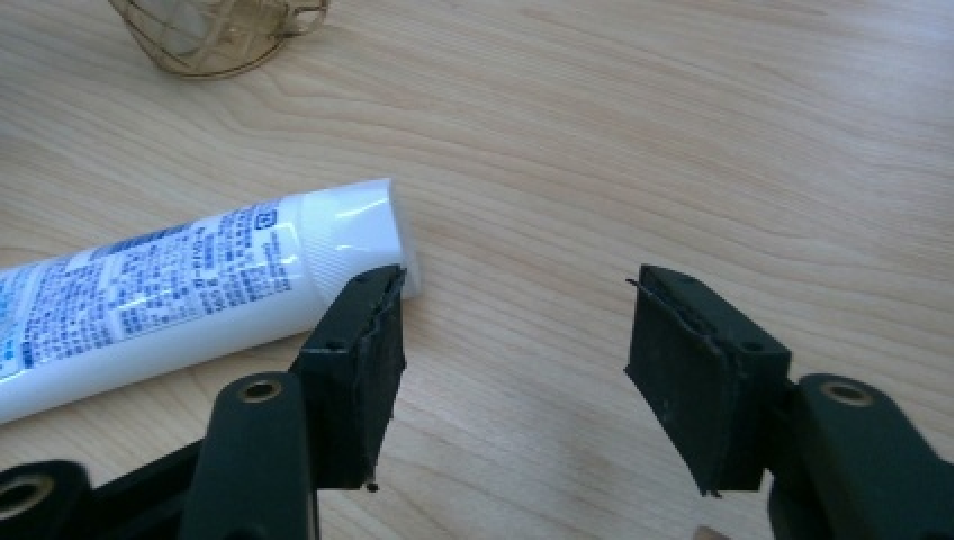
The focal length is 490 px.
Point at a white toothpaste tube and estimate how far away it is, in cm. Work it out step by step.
Position in the image: (127, 309)
Edge pixels: (174, 227), (214, 356)
Size in pixels = sqrt((214 - 174)^2 + (356 - 227)^2) = 135 px
True size ≈ 3.8 cm
Distance from the camera = focal length * true size / size in pixels = 490 * 3.8 / 135 = 13.8 cm
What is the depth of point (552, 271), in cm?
16.6
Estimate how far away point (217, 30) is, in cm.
21.7
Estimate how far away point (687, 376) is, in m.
0.079
